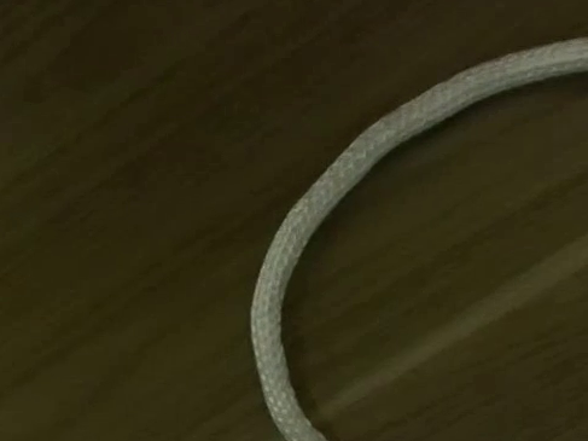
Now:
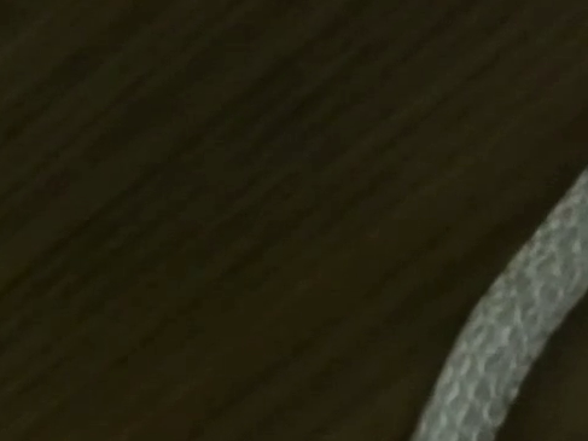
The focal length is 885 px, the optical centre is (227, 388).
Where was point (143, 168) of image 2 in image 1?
[166, 137]
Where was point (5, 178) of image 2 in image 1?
[109, 136]
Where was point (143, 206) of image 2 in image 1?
[165, 152]
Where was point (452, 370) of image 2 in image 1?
[285, 229]
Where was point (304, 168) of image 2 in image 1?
[233, 142]
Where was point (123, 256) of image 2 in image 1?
[155, 173]
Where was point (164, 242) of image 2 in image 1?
[172, 168]
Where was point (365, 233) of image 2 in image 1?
[257, 171]
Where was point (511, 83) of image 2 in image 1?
[322, 112]
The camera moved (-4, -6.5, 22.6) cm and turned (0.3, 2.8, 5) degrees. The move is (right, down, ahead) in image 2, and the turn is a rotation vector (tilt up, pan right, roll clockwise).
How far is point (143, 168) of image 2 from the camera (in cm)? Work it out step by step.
Match in image 1: (166, 137)
Lens distortion: small
Corrected for the turn = (166, 137) rotated by (-0.3, -2.8, -5) degrees = (101, 149)
Disparity in x = 101 - 143 = -42 px
Pixels from centre = 101 - 227 = -126 px
Depth = (focal length * move right - pixels from centre * move ahead) / disparity = (885 * (-4) - (-126) * 22.6) / (-42) = (-3540 - (-2847.6)) / (-42) = -692.4 / (-42) = 16.5 cm
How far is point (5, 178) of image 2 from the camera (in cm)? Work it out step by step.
Match in image 1: (109, 136)
Lens distortion: small
Corrected for the turn = (109, 136) rotated by (-0.3, -2.8, -5) degrees = (43, 152)
Disparity in x = 43 - 5 = 38 px
Pixels from centre = 43 - 227 = -184 px
Depth = (focal length * move right - pixels from centre * move ahead) / disparity = (885 * (-4) - (-184) * 22.6) / 38 = (-3540 - (-4158.4)) / 38 = 618.4 / 38 = 16.3 cm
